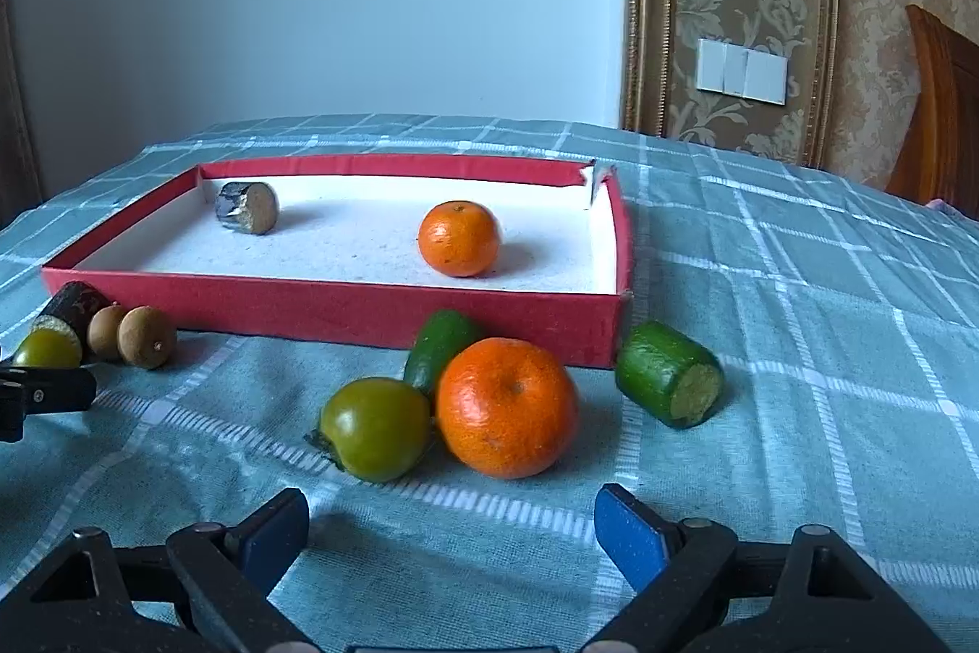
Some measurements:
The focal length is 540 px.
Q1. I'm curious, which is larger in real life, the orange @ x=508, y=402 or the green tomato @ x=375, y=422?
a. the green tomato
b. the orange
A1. b

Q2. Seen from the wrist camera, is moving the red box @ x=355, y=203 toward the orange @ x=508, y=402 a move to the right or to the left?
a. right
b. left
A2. a

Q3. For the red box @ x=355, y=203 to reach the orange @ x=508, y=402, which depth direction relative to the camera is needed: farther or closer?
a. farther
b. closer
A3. b

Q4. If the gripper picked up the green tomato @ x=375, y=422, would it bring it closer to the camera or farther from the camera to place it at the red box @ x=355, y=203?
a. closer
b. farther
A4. b

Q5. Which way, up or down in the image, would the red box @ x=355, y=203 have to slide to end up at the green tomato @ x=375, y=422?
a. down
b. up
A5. a

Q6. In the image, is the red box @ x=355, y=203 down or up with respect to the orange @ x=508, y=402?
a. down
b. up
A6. b

